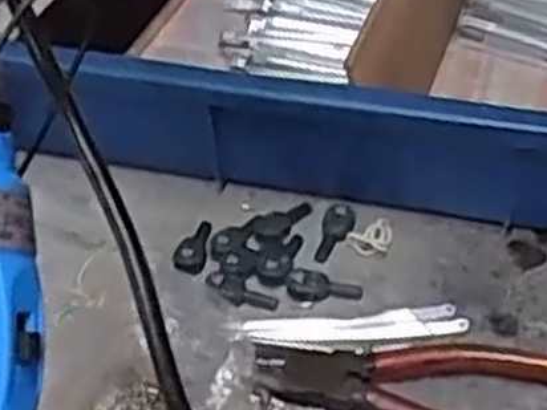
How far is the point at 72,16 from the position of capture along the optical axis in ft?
2.32

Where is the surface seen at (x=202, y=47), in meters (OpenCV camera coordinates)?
(-0.042, -0.093, 0.625)

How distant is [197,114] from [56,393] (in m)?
0.14

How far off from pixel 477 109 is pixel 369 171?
0.07m

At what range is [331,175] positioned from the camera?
52.1 cm

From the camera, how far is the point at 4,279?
263 mm

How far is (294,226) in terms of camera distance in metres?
0.52

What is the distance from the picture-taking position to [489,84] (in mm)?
598

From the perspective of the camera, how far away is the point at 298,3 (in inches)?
24.31

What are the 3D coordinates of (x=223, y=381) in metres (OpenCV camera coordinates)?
(-0.018, 0.064, 0.392)

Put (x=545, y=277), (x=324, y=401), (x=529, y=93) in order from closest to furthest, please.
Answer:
(x=324, y=401) < (x=545, y=277) < (x=529, y=93)

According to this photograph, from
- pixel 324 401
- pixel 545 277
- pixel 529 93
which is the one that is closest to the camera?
pixel 324 401

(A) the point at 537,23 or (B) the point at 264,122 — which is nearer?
(B) the point at 264,122

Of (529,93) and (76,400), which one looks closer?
(76,400)

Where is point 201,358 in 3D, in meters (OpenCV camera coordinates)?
(-0.028, 0.060, 0.419)

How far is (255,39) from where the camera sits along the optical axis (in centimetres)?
60.8

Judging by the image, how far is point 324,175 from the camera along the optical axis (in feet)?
1.71

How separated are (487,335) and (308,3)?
24.5 cm

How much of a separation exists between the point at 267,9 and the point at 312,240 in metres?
0.17

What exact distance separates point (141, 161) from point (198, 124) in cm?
5.6

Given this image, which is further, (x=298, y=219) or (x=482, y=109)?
(x=298, y=219)

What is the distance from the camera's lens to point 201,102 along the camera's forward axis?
0.50 metres

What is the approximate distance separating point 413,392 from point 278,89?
149 millimetres
